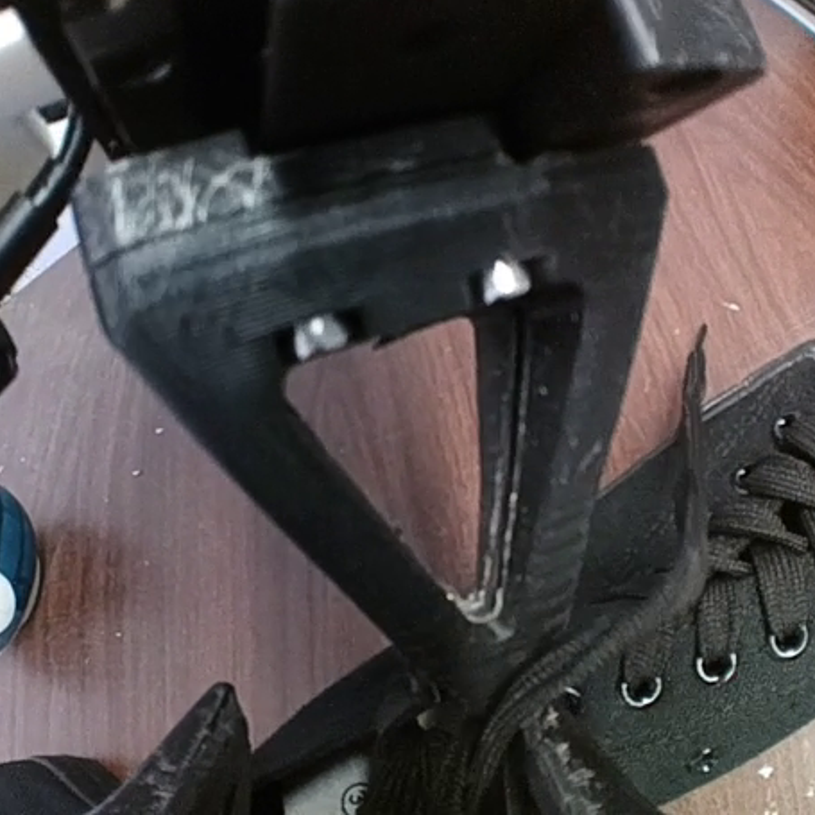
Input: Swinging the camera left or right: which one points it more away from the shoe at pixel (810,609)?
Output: Left
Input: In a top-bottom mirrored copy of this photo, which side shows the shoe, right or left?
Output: Right
